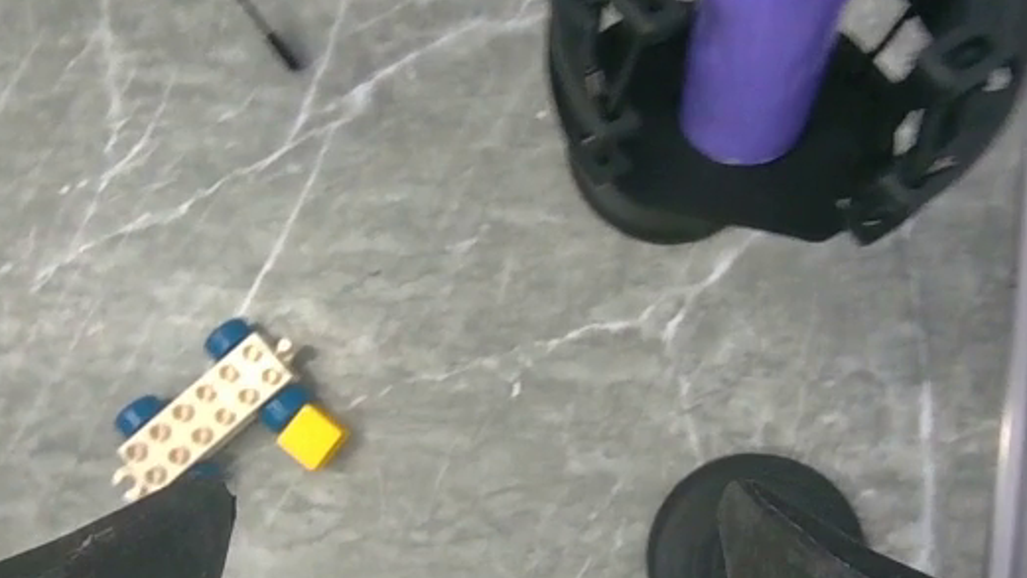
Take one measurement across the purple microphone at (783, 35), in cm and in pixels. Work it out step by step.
True size ≈ 3.1 cm
Endpoints: (693, 23), (834, 42)
Apparent size = √((834 - 693)² + (42 - 23)²) = 142 px
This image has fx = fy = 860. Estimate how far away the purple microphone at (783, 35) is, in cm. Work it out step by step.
Distance from the camera = focal length × true size / apparent size = 860 × 3.1 / 142 = 18.8 cm
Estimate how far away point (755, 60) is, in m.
0.18
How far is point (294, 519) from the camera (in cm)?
47.0
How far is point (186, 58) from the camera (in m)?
0.49
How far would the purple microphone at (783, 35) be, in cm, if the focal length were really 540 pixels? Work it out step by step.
Distance from the camera = focal length × true size / apparent size = 540 × 3.1 / 142 = 11.8 cm
